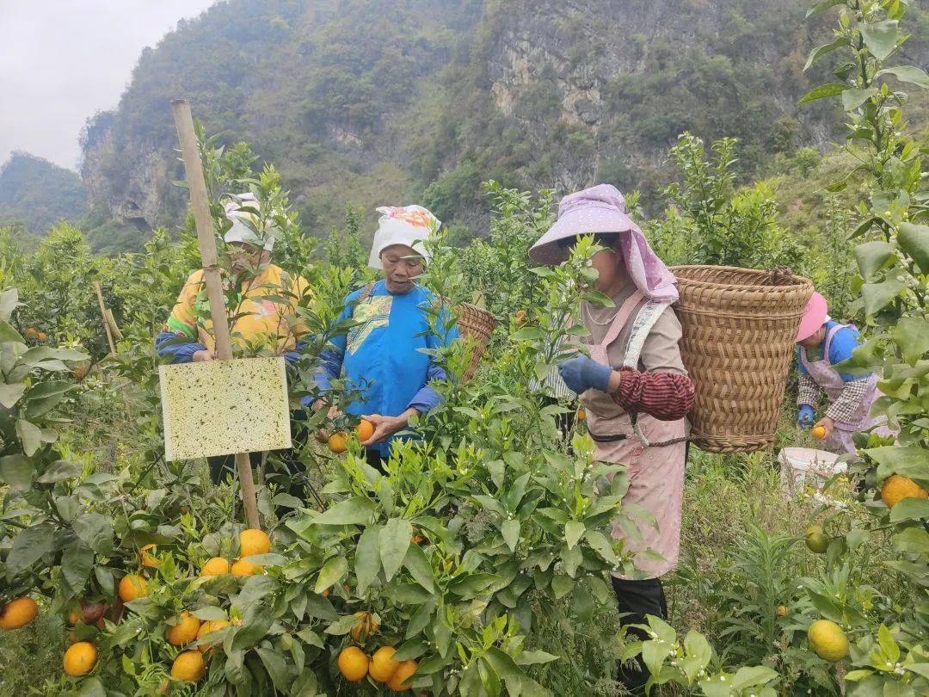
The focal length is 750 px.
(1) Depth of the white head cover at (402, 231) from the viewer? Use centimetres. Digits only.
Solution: 268.1
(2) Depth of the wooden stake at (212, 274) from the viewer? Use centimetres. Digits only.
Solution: 185.4
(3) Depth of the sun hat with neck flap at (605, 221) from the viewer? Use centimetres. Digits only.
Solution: 219.5
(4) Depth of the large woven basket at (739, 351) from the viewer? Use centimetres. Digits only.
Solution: 226.8
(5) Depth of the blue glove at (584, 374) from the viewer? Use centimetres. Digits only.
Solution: 214.7
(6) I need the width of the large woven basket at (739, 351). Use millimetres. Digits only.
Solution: 345
